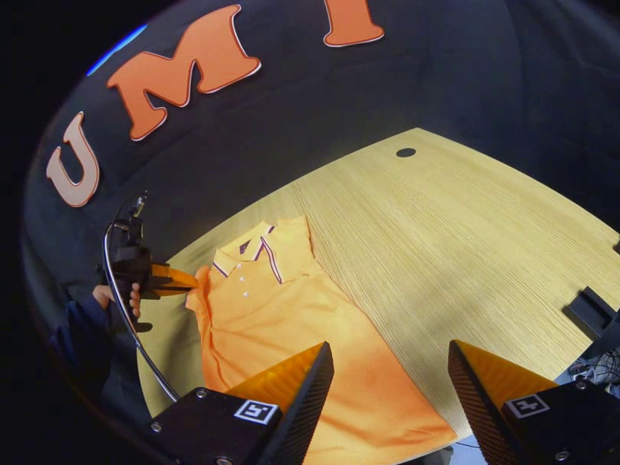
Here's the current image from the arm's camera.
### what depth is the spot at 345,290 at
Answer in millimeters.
approx. 361 millimeters

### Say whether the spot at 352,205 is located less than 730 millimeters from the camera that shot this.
yes

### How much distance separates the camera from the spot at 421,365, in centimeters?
approx. 22.9 centimeters

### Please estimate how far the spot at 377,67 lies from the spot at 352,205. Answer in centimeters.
approx. 41.3 centimeters

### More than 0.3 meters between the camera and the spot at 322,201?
yes

